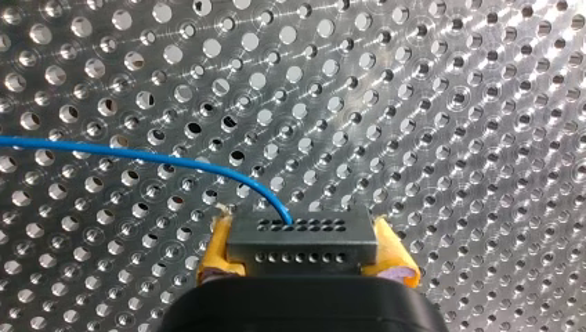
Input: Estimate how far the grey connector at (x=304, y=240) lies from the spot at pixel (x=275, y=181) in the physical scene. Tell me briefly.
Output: The distance is about 14.1 cm.
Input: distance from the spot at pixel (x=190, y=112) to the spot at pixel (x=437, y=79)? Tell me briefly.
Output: roughly 14.2 cm
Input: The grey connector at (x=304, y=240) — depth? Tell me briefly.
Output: About 11.3 cm from the camera.
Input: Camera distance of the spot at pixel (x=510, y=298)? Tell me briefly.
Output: Maybe 29.7 cm.
